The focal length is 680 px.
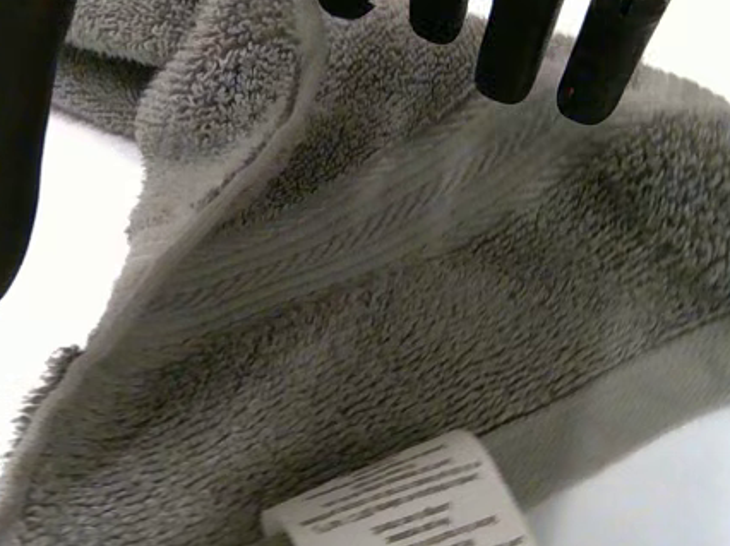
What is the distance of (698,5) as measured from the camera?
49.2 centimetres

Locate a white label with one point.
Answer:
[408, 536]

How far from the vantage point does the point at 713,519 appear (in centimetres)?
24.9

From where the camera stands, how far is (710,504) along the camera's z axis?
0.252 m

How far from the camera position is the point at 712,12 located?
49.0 centimetres
